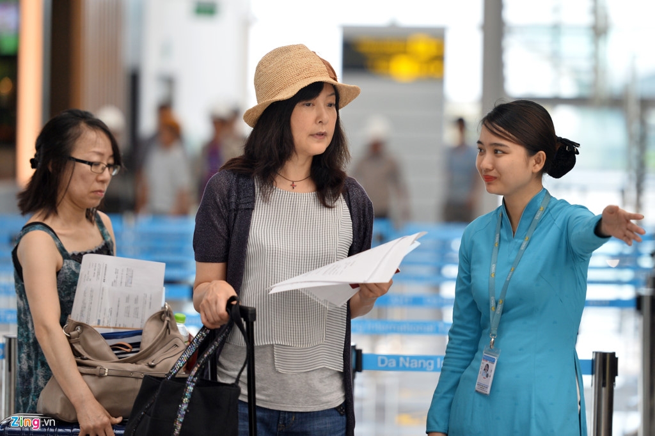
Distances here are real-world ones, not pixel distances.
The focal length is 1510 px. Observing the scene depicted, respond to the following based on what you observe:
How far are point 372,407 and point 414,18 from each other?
2064 cm

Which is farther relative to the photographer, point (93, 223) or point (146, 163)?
point (146, 163)

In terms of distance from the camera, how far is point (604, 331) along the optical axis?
15305 millimetres

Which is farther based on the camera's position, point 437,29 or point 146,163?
point 437,29

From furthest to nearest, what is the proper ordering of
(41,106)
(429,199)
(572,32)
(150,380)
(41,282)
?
(429,199), (41,106), (572,32), (41,282), (150,380)

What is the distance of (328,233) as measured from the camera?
13.6 feet

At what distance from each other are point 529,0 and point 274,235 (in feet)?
48.9

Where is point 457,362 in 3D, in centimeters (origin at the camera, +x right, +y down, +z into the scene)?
(37, 41, 428)

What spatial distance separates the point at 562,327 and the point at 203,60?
3680 cm

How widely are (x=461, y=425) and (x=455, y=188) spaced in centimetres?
1869

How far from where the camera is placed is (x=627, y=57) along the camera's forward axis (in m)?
22.7

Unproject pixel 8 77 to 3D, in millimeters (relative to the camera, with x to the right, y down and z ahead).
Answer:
(-5320, -2343, 25266)

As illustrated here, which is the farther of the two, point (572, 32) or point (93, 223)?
point (572, 32)

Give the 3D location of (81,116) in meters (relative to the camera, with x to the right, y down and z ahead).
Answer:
(-0.80, -0.33, 4.95)

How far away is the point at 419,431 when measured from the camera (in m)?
8.87

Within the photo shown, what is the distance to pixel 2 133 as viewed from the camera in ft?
83.1

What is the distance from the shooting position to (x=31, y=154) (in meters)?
25.7

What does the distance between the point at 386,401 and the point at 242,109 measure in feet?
86.8

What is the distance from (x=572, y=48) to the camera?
780 inches

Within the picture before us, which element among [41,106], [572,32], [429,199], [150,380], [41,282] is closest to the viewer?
[150,380]

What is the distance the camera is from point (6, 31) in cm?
2506

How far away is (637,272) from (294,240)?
42.1 feet

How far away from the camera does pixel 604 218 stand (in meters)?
3.64
